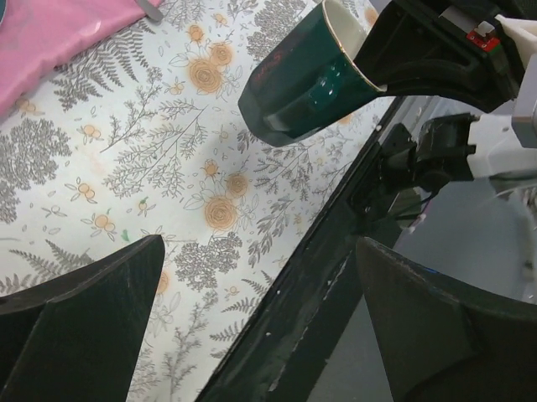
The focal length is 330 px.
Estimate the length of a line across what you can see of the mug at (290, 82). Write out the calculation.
Real size ≈ 12.1 cm
Endpoints: (240, 111), (364, 41)
Apparent size = √((364 − 240)² + (111 − 41)²) = 142 px
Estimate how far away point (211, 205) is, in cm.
38.6
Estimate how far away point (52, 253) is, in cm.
30.3
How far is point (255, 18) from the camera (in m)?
0.456
